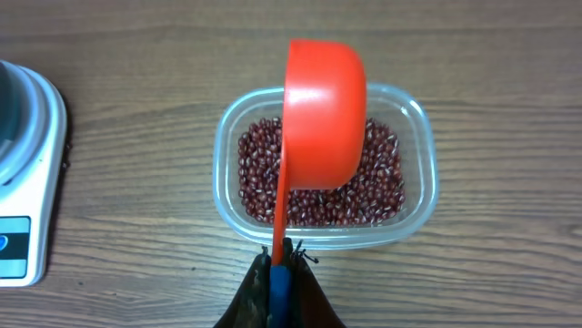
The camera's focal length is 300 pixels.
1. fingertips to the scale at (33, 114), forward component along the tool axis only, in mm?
199 mm.
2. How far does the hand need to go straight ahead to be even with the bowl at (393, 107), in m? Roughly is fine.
0.15 m.
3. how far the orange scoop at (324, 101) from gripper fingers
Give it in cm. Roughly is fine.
6 cm.
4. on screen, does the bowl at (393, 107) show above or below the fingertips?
Above.
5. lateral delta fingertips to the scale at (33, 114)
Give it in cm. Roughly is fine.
Left 24 cm.
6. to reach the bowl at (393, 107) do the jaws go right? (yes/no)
Yes.
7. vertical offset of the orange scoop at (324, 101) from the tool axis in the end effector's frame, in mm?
Up 48 mm.
